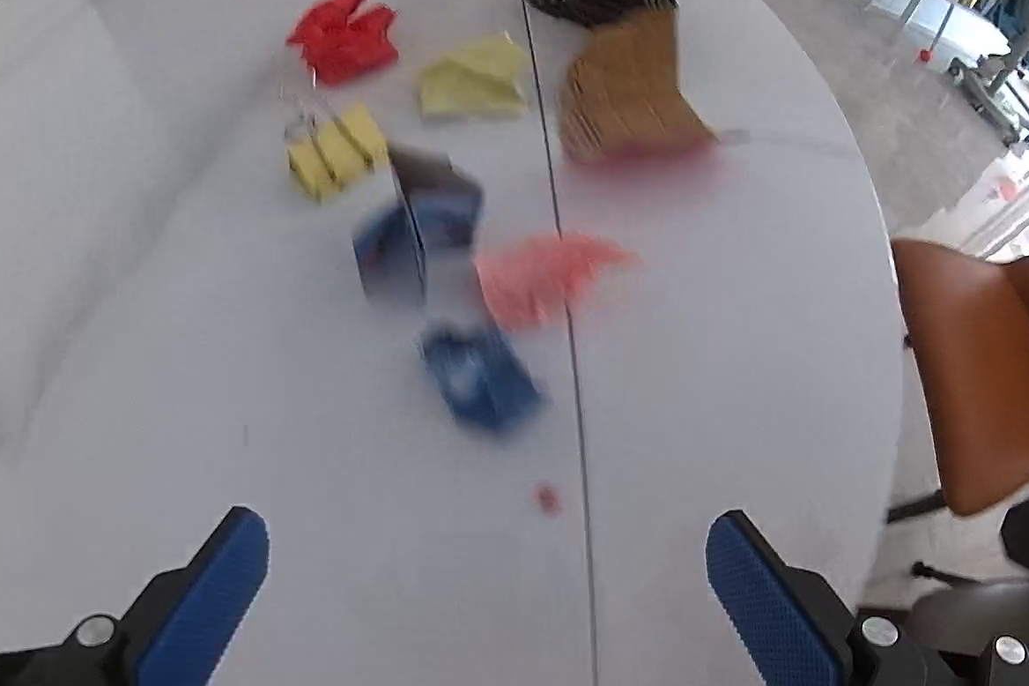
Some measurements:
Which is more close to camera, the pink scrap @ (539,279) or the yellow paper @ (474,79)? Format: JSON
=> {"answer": "pink scrap"}
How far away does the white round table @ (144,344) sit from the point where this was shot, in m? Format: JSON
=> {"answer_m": 0.247}
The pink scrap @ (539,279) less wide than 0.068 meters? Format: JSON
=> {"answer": true}
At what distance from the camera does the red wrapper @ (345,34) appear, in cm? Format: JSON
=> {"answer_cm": 27.7}
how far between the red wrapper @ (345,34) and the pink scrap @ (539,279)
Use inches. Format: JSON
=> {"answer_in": 7.8}
